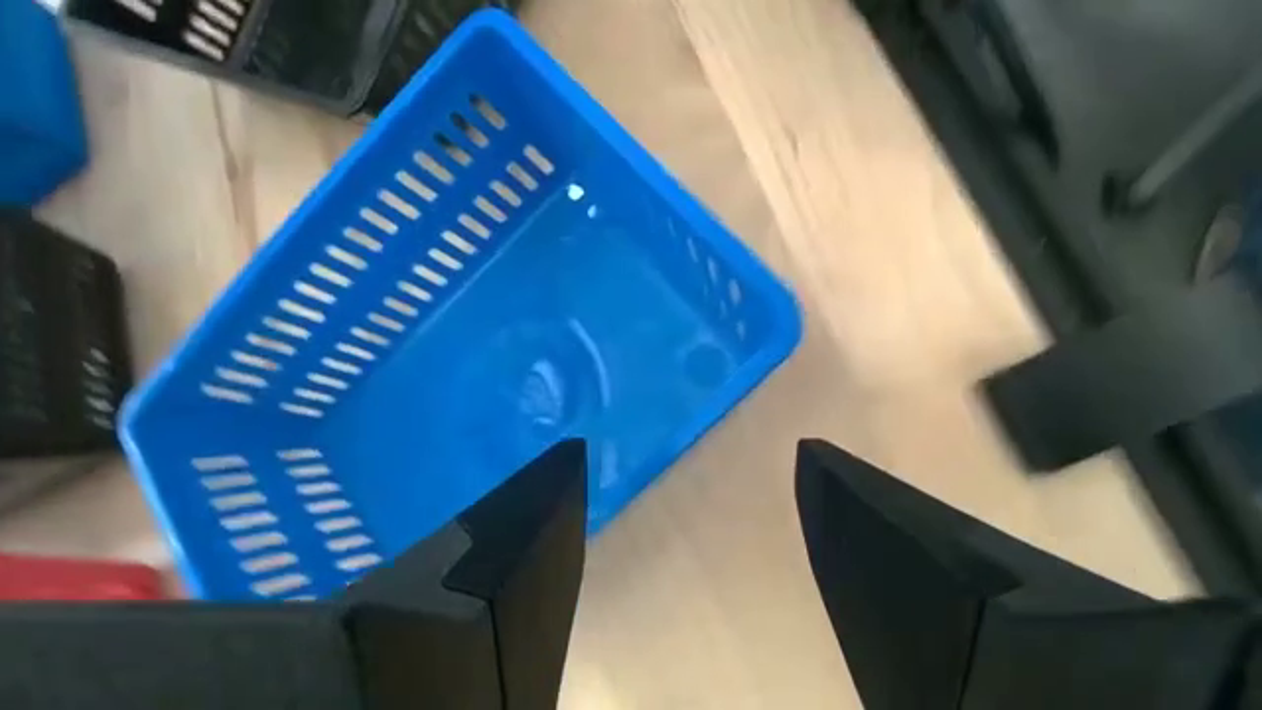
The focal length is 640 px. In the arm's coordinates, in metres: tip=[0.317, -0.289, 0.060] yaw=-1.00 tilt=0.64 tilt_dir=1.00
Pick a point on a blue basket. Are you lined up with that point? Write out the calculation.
Blue basket: pixel (497, 302)
Where the gripper would land, going straight down: (749, 485)
Gap right in the picture ≈ -0.078 m
Gap up in the picture ≈ 0.060 m
Picture right, in the arm's axes = (cos(yaw), sin(yaw)) = (cos(-1.00), sin(-1.00)) = (0.540, -0.841)
Picture up, in the arm's axes = (-sin(yaw), cos(yaw)) = (0.841, 0.540)
Move = gap right * picture right + gap up * picture up = -0.078 * (0.540, -0.841) + 0.060 * (0.841, 0.540) = (0.008, 0.098) m
Goal = tip + move = (0.317, -0.289) + (0.008, 0.098) = (0.325, -0.191) m
Distance to move = sqrt(0.008^2 + 0.098^2) = 0.098 m
Lined up (within 0.02 m)? 0.098 >= 0.02, so no
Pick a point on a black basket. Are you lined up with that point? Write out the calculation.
Black basket: pixel (64, 336)
Where the gripper would land, going straight down: (749, 485)
Gap right in the picture ≈ -0.245 m
Gap up in the picture ≈ 0.057 m
Picture right, in the arm's axes = (cos(yaw), sin(yaw)) = (cos(-1.00), sin(-1.00)) = (0.540, -0.841)
Picture up, in the arm's axes = (-sin(yaw), cos(yaw)) = (0.841, 0.540)
Move = gap right * picture right + gap up * picture up = -0.245 * (0.540, -0.841) + 0.057 * (0.841, 0.540) = (-0.084, 0.237) m
Goal = tip + move = (0.317, -0.289) + (-0.084, 0.237) = (0.233, -0.052) m
Distance to move = sqrt((-0.084)^2 + 0.237^2) = 0.251 m
Lined up (within 0.02 m)? 0.251 >= 0.02, so no
